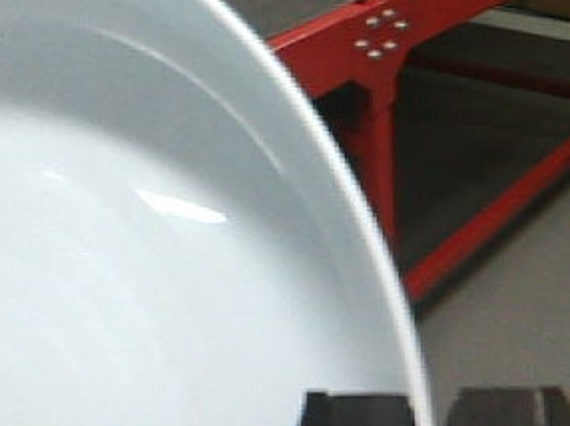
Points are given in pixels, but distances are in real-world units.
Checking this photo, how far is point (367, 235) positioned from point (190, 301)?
1.63 inches

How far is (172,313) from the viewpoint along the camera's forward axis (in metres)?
0.171

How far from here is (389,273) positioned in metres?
0.140

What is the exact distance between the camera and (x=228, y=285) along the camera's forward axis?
16.7 centimetres

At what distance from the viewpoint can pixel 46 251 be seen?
17.9 centimetres

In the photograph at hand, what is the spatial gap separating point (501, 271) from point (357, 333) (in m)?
2.035

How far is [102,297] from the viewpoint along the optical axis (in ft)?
0.574

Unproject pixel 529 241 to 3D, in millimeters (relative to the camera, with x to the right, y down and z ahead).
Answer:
(561, 68, 2234)

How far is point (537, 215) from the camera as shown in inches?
91.77

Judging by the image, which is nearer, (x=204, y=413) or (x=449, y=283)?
(x=204, y=413)

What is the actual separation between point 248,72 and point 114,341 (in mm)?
53

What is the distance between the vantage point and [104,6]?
169 mm

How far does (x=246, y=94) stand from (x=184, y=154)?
0.020 meters

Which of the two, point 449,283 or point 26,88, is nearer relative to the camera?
point 26,88

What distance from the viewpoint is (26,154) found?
0.602 ft

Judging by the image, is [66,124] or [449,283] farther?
[449,283]

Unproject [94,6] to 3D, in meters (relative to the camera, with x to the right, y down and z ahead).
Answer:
(-0.031, -0.034, 0.170)

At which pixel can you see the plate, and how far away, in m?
[50,343], 0.176 m
